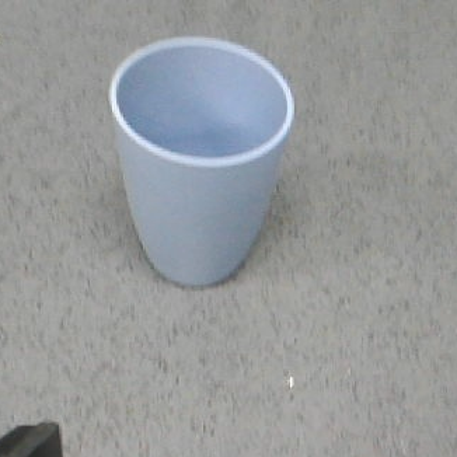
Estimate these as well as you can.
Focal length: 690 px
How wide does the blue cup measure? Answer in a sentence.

The real width of the blue cup is roughly 7.1 centimeters.

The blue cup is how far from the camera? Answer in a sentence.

The range from the camera to the blue cup is 34.2 centimeters.

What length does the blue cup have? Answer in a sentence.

Taking its longest dimension, the blue cup measures about 11.7 centimeters.

